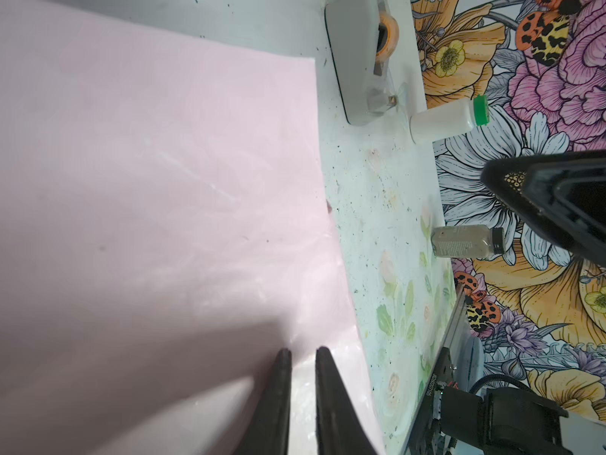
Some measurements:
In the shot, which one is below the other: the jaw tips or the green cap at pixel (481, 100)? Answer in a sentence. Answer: In the shot, the jaw tips are below the green cap at pixel (481, 100).
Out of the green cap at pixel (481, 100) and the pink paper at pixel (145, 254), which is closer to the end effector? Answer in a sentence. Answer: If you compare the green cap at pixel (481, 100) and the pink paper at pixel (145, 254), the one nearest the gripper jaws is the pink paper.
